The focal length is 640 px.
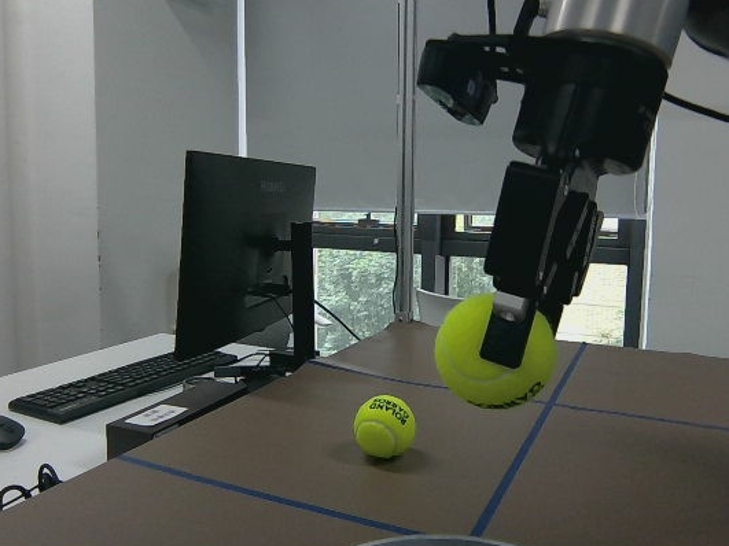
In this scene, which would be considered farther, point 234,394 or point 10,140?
point 10,140

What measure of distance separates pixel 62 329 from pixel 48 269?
8.63 inches

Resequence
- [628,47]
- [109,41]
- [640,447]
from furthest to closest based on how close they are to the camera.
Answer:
[109,41], [640,447], [628,47]

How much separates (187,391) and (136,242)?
1.46 meters

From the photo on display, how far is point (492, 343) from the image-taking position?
32.3cm

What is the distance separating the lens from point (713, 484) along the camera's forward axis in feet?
2.12

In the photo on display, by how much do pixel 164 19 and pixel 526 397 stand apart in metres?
2.42

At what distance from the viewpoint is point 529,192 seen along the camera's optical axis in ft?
0.94

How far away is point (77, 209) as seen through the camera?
2.22 metres

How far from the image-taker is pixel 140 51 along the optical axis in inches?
90.18

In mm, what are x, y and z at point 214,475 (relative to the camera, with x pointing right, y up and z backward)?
(-153, -208, -666)

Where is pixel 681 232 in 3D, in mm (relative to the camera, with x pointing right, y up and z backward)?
(1126, 143, -2213)

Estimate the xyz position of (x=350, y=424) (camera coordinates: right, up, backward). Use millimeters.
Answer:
(-17, -191, -811)

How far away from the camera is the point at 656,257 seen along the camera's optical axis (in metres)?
2.26

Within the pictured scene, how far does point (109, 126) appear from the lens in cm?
219.8

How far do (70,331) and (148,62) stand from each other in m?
1.00

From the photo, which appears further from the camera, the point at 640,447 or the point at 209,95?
the point at 209,95

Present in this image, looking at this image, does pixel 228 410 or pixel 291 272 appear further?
pixel 291 272

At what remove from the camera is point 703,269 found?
2.20 m

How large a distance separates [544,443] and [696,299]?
1.76m

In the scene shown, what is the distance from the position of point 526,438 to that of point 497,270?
0.53 m

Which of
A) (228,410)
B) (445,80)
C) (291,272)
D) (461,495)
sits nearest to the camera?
(445,80)

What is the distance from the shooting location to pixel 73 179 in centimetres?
220.4
